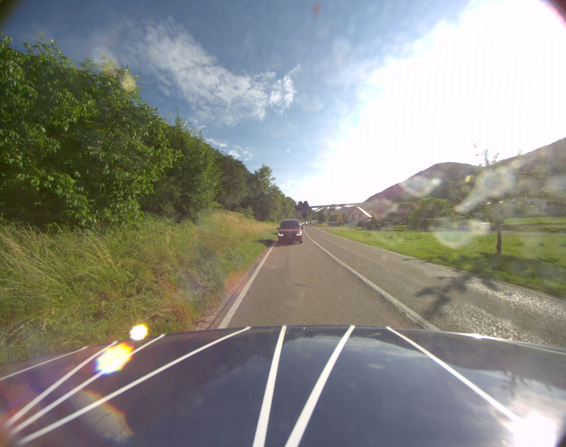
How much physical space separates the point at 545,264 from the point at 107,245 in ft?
52.4

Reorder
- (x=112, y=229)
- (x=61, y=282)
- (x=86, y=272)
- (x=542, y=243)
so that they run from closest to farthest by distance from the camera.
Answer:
1. (x=61, y=282)
2. (x=86, y=272)
3. (x=112, y=229)
4. (x=542, y=243)

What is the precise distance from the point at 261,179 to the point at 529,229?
47974 mm

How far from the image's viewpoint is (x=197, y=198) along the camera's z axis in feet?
46.8

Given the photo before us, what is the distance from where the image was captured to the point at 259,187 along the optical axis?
44.2m

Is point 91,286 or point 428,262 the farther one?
point 428,262

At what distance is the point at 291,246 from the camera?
13652 millimetres

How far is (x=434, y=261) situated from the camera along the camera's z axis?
7.90 metres

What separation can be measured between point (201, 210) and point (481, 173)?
18.3 meters

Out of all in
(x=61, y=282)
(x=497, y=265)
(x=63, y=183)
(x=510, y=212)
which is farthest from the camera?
(x=510, y=212)

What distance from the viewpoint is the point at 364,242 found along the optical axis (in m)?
14.9

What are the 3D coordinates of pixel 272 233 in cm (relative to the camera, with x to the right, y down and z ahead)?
(-130, 130, 2498)

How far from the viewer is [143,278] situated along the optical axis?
16.6 feet

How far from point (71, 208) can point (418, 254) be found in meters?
14.1

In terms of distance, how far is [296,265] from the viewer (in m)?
7.76

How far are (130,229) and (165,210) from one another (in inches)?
127

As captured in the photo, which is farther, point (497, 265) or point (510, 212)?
point (510, 212)

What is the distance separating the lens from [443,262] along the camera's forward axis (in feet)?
25.3

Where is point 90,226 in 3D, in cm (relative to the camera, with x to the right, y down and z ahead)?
(-685, 11, 727)

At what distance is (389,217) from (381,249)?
2877 inches

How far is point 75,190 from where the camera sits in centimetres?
638

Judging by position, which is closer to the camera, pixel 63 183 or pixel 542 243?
pixel 63 183

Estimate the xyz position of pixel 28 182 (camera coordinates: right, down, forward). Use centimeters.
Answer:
(-634, -101, 510)
